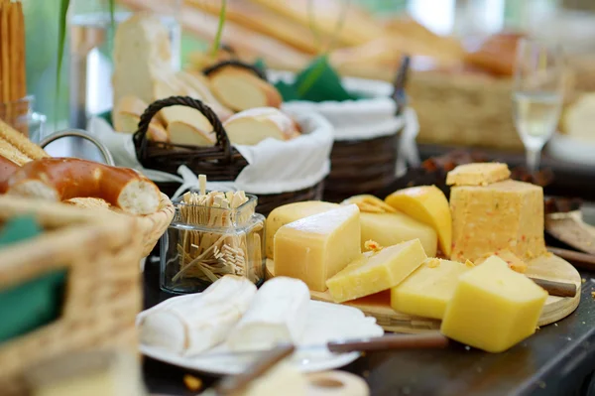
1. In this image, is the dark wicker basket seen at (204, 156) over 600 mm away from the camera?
Yep.
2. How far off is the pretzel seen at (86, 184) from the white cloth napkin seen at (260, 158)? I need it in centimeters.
Just about 24.7 cm.
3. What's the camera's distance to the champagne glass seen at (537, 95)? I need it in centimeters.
I'd say 160.5 cm.
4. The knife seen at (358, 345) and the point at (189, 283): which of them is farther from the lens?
The point at (189, 283) is further.
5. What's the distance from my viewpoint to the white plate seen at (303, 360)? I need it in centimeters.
Close to 93.0 cm.
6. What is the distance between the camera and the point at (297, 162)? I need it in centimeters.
It's about 124.0 cm away.
